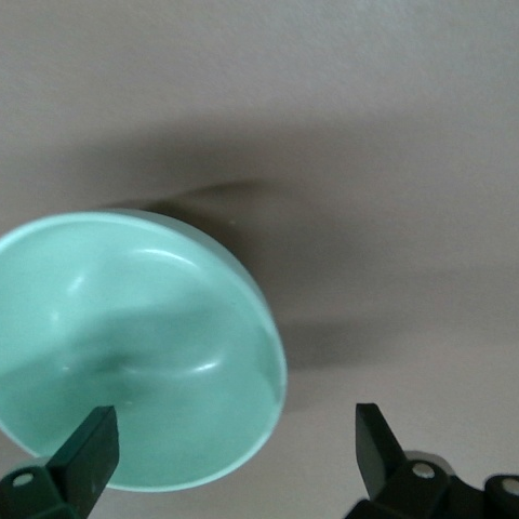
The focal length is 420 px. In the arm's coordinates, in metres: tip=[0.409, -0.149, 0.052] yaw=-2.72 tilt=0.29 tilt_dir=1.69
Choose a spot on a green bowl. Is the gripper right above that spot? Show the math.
Green bowl: at (121, 308)
Where the gripper would land: (246, 363)
Error right in the picture ≈ -0.062 m
Error up in the picture ≈ 0.019 m
Picture right, in the arm's axes = (cos(yaw), sin(yaw)) = (cos(-2.72), sin(-2.72)) = (-0.912, -0.409)
Picture up, in the arm's axes = (-sin(yaw), cos(yaw)) = (0.409, -0.912)
Move = error right · picture right + error up · picture up = -0.062 · (-0.912, -0.409) + 0.019 · (0.409, -0.912) = (0.064, 0.008) m
New position = tip + move = (0.409, -0.149) + (0.064, 0.008) = (0.473, -0.141) m
Distance to move = √(0.064² + 0.008²) = 0.064 m
Lined up (within 0.02 m)? 0.064 ≥ 0.02, so no
